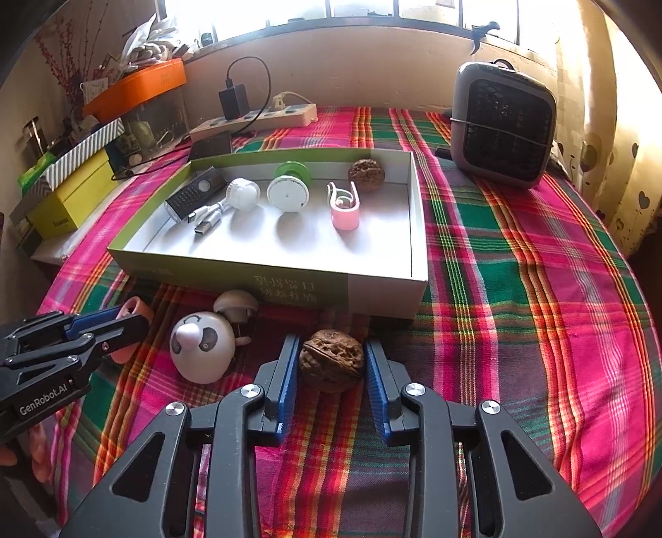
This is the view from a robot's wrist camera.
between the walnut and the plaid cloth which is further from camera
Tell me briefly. The plaid cloth is further away.
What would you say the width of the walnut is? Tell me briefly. About 2.8 cm.
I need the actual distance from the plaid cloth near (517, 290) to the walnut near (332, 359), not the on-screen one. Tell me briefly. It's about 13.7 cm.
